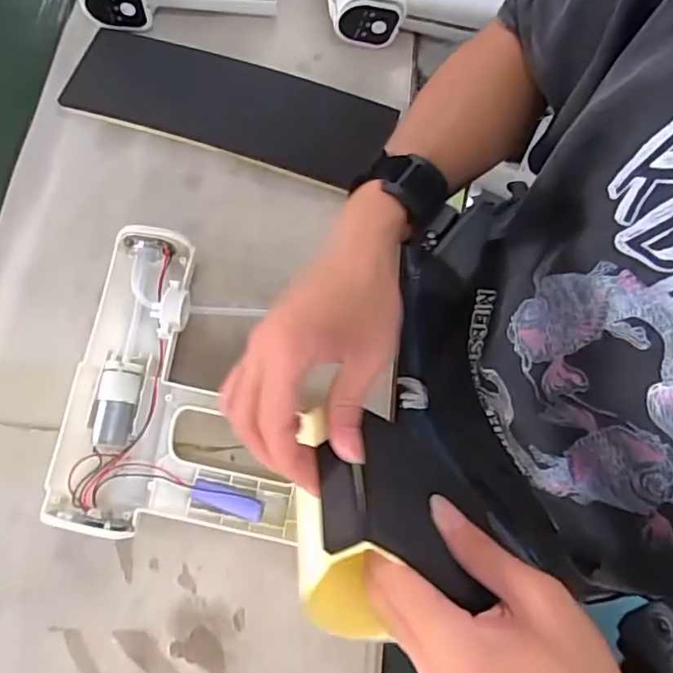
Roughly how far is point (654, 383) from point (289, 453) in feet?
0.62

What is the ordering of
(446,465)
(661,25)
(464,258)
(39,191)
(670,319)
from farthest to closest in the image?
(446,465) → (39,191) → (464,258) → (670,319) → (661,25)

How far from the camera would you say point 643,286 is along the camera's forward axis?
0.961 feet

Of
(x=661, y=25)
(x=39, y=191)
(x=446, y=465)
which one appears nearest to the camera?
(x=661, y=25)

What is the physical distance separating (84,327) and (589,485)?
0.38 metres

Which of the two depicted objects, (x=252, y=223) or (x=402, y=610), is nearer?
(x=402, y=610)

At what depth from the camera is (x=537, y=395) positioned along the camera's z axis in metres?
0.40

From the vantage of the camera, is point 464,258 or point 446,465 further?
point 446,465

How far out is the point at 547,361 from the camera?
397 mm

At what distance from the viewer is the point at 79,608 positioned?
1.299ft

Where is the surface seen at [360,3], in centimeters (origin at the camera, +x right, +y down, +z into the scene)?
(2.1, -29.7, 46.8)

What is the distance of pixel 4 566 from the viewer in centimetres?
39.5

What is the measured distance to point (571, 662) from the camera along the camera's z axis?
270 millimetres

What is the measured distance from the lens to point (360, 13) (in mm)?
477

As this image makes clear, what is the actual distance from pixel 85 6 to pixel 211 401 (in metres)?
0.38

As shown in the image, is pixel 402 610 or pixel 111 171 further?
pixel 111 171

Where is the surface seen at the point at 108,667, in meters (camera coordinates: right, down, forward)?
(-0.150, 0.213, 0.392)

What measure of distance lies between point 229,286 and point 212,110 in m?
0.20

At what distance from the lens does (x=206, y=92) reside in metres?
0.52

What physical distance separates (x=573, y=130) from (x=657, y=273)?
88 mm

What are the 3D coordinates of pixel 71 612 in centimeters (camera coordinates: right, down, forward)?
(-17.8, 18.1, 39.5)

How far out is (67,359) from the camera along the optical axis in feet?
1.41

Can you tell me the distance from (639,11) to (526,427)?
281 mm
